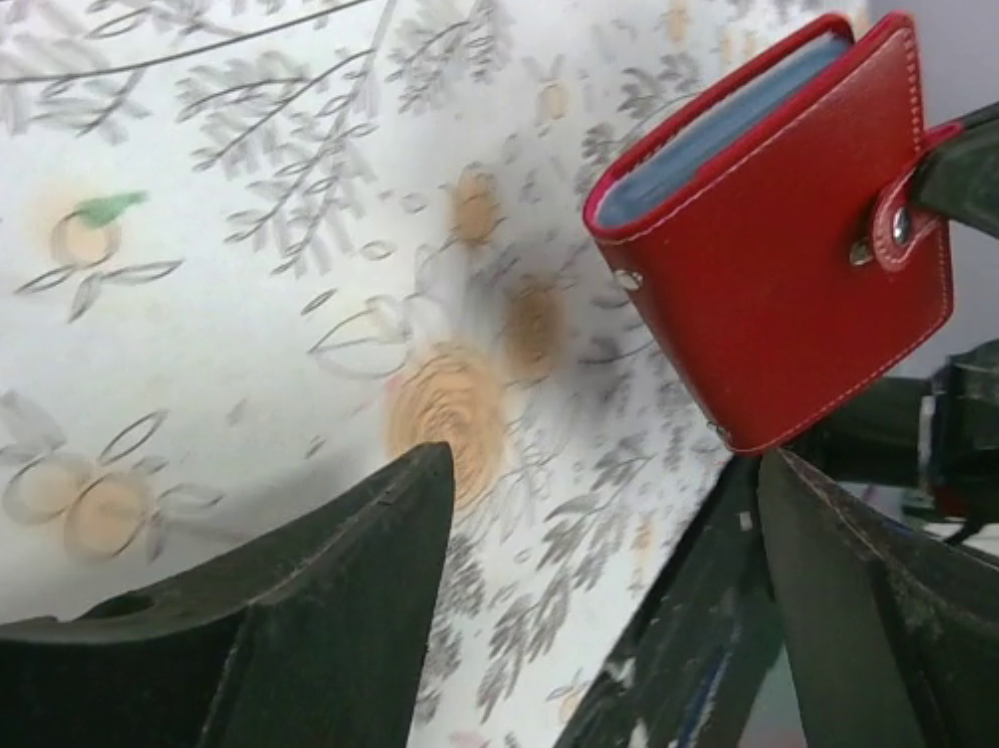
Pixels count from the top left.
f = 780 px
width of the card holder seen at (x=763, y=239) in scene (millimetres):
86
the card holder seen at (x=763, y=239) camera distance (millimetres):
172
